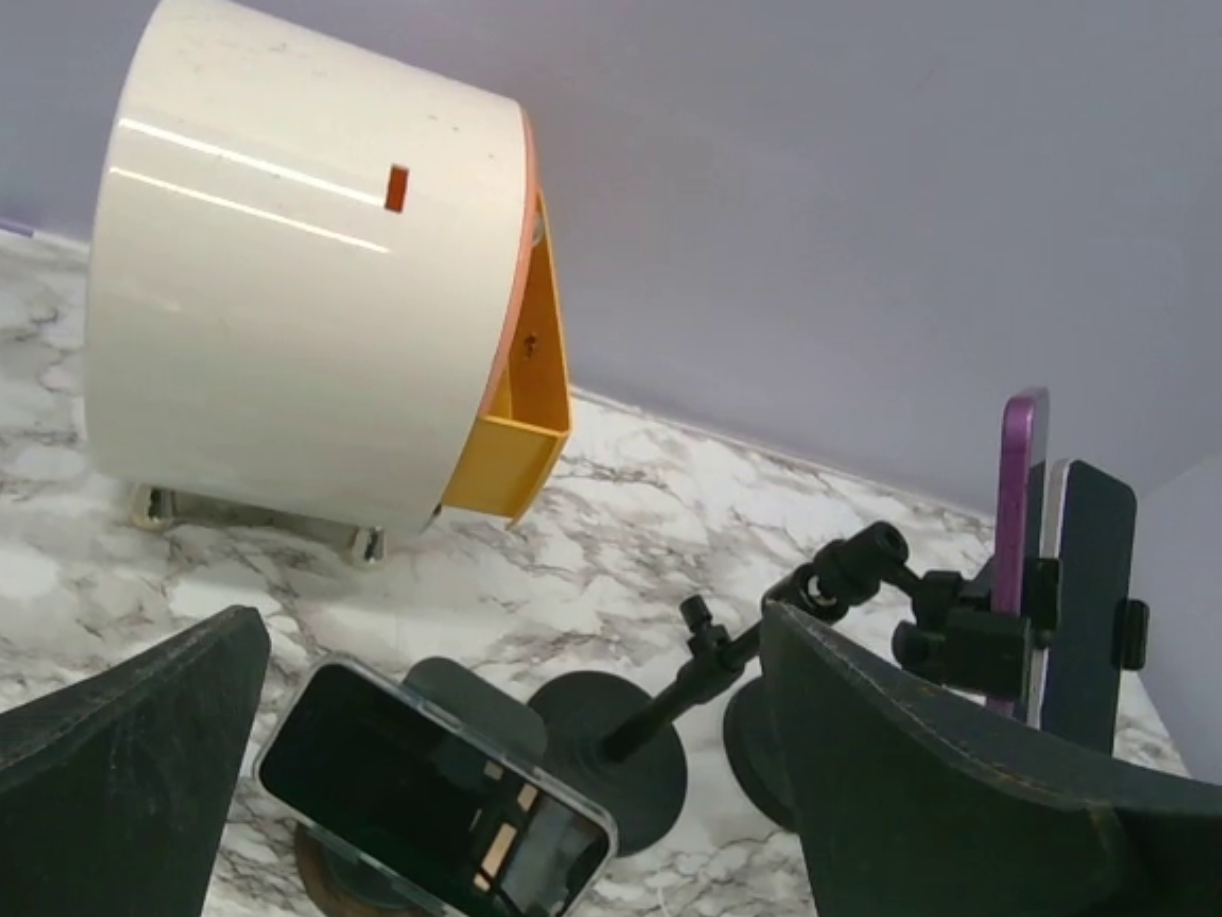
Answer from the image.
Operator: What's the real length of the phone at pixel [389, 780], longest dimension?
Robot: 0.146 m.
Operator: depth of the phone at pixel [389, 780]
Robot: Estimated at 0.352 m.
